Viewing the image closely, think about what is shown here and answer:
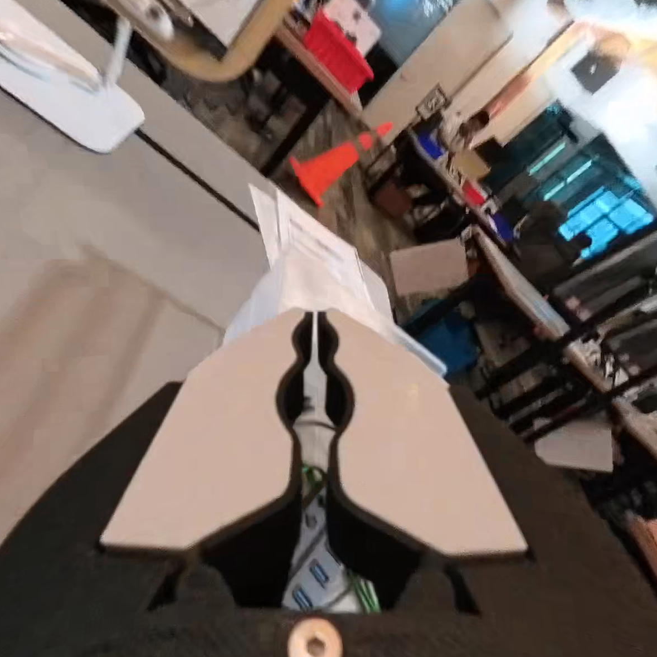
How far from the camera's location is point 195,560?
0.203ft

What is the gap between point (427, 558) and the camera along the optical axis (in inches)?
2.52

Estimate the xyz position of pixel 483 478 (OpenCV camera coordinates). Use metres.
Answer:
(0.026, 0.026, 0.076)

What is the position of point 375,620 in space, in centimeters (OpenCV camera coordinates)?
(0.6, 3.5, 5.2)

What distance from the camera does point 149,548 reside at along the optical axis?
6.3cm

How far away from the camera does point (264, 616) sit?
5.2cm

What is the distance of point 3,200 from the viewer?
317 millimetres

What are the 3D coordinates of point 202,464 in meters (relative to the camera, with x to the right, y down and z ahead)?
(-0.022, 0.024, 0.076)

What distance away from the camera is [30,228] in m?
0.32

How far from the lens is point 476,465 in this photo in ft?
0.26

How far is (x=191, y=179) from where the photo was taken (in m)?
0.54

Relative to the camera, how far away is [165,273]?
398 mm
